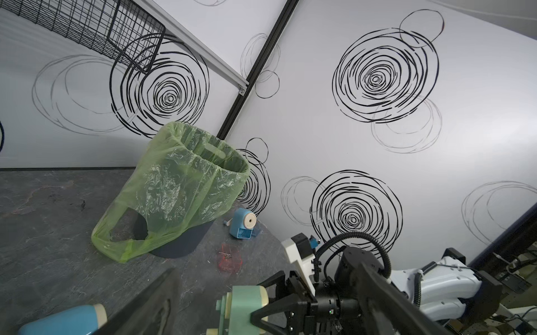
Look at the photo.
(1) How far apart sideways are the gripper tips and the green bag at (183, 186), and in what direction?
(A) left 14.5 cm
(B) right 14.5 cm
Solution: (A)
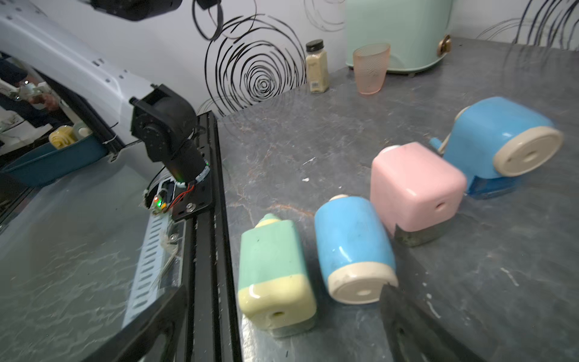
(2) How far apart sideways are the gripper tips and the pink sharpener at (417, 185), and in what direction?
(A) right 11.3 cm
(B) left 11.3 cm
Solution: (A)
